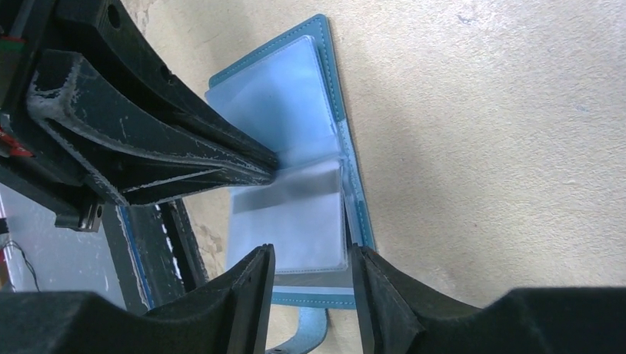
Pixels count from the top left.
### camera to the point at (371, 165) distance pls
The camera sees the point at (371, 165) at a depth of 17.0cm.

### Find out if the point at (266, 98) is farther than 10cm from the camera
yes

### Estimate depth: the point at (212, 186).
From the viewpoint of this photo, the point at (212, 186) is 19.1cm away.

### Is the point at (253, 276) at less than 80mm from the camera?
no

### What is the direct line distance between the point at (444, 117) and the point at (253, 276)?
Going straight from the point at (444, 117) to the point at (253, 276) covers 10.4cm.

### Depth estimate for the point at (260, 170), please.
The z-distance from the camera to the point at (260, 170) is 18.8cm.

